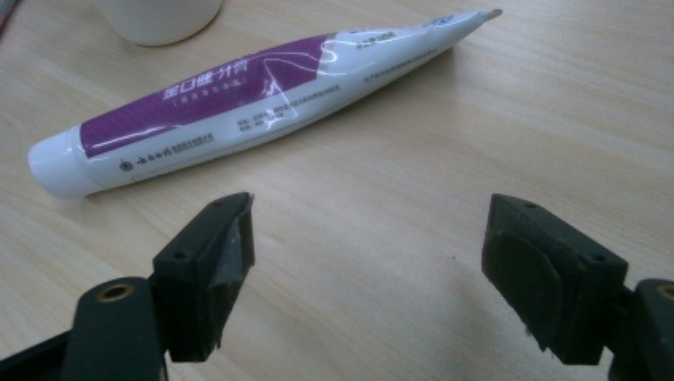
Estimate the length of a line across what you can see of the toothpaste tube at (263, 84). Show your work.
Actual span ~ 3.6 cm
Edges: (252, 54), (282, 135)
Apparent span = sqrt((282 - 252)**2 + (135 - 54)**2) = 86 px
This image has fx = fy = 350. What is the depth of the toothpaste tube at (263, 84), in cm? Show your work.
Distance = focal length * actual span / apparent span = 350 * 3.6 / 86 = 14.7 cm
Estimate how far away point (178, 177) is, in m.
0.158
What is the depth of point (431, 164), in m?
0.144
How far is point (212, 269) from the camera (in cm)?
6.9
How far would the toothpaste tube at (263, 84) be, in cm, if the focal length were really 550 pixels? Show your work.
Distance = focal length * actual span / apparent span = 550 * 3.6 / 86 = 23.0 cm
